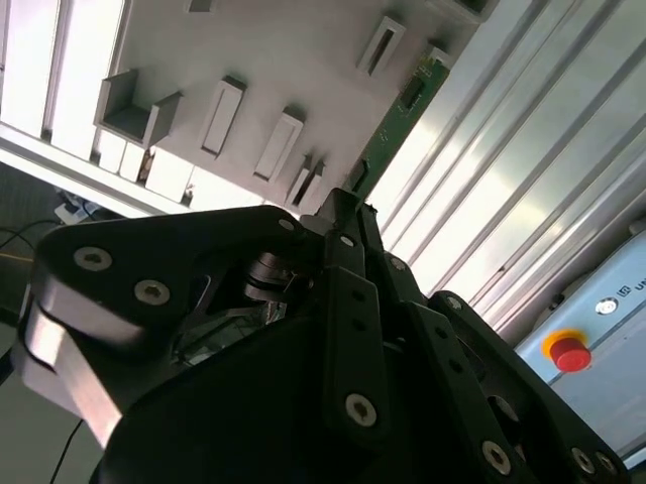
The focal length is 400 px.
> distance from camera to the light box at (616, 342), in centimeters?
35.1
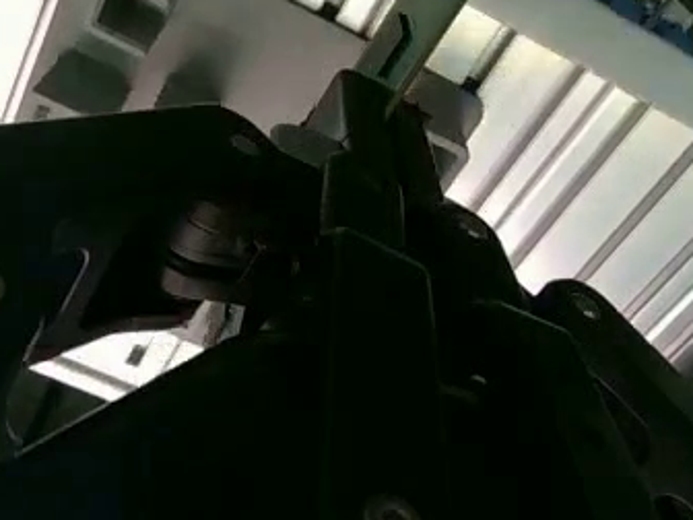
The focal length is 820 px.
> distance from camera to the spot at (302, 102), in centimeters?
40.0
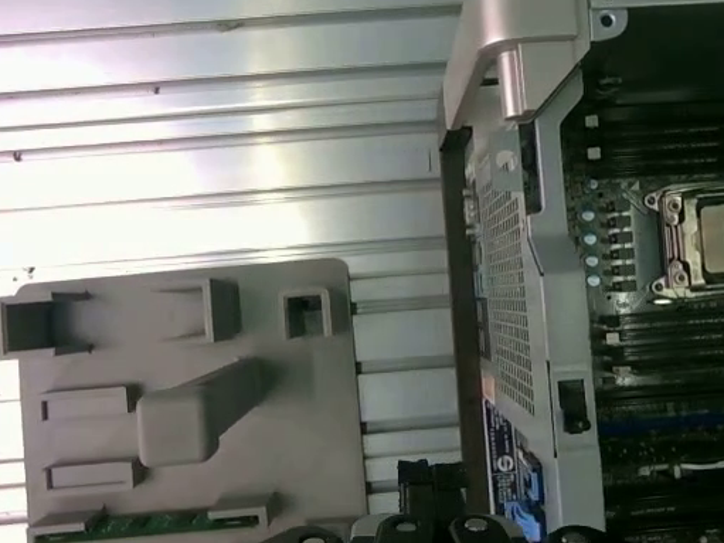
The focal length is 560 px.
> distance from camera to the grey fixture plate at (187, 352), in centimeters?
36.9
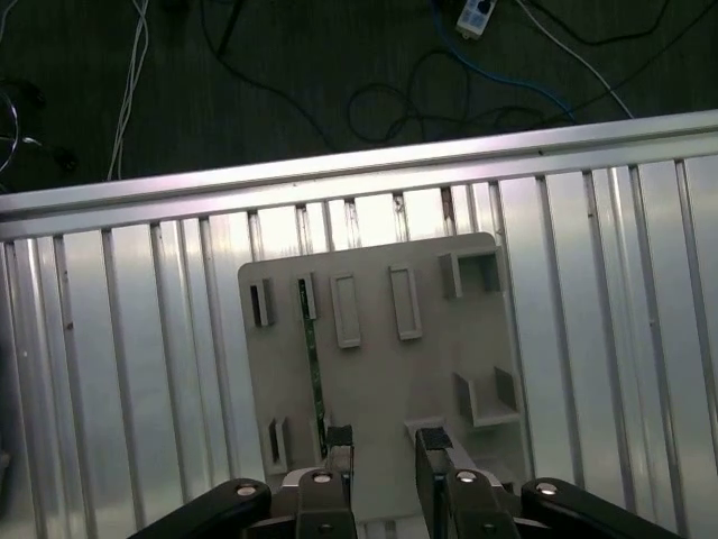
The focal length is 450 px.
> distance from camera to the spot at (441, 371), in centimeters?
35.2
